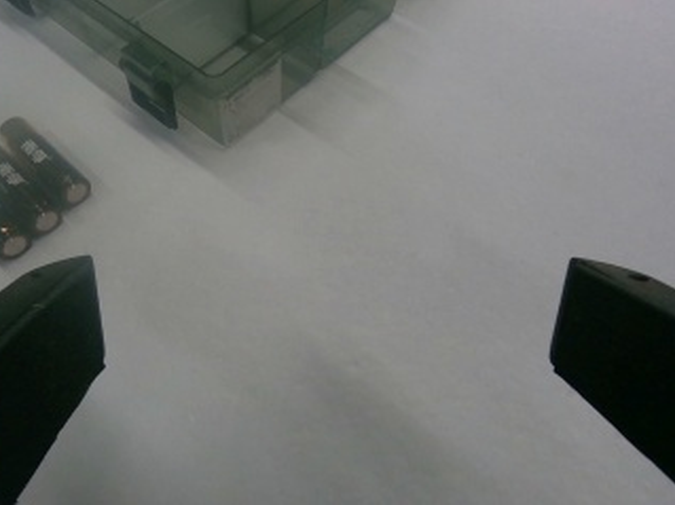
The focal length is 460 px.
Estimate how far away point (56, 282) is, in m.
0.08
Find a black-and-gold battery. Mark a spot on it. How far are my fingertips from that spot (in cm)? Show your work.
Where the fingertips would meet: at (316, 277), depth: about 11.2 cm
Black-and-gold battery: at (68, 186), depth: about 18.4 cm
Ahead = object depth - fingertip depth = 18.4 - 11.2 = 7.2 cm
Right of the fingertips: about -9.4 cm
Down from the fingertips: about -3.2 cm
Straight-line distance = sqrt(ahead^2 + right^2 + down^2) = sqrt(7.2^2 + (-9.4)^2 + (-3.2)^2) = 12.3 cm
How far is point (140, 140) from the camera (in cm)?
20.8
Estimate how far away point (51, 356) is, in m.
0.07
